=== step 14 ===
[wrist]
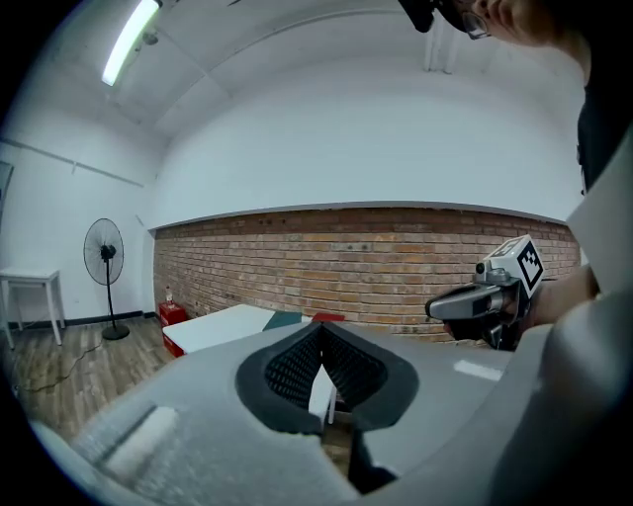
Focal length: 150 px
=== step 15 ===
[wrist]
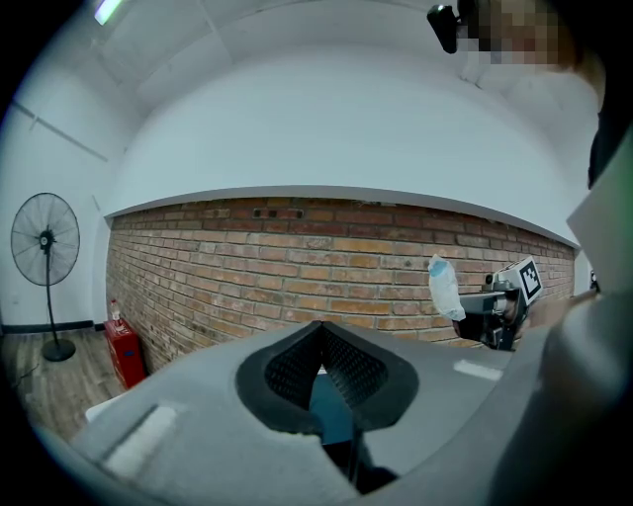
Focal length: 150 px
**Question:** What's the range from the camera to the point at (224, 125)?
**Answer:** The point at (224, 125) sits about 569 mm away.

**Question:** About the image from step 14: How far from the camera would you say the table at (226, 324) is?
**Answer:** I'd say 687 mm.

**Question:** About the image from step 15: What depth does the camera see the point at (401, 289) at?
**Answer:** 519 mm.

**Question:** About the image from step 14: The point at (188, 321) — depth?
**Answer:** That's 618 mm.

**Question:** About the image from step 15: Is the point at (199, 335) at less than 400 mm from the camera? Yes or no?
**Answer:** no

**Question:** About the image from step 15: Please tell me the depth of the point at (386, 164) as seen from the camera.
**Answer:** It's roughly 441 mm from the lens.

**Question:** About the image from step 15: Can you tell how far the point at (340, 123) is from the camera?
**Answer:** 484 mm, roughly.

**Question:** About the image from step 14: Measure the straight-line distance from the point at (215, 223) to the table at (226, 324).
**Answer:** It's about 934 mm.

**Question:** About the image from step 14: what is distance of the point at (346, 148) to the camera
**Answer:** Maybe 751 mm.

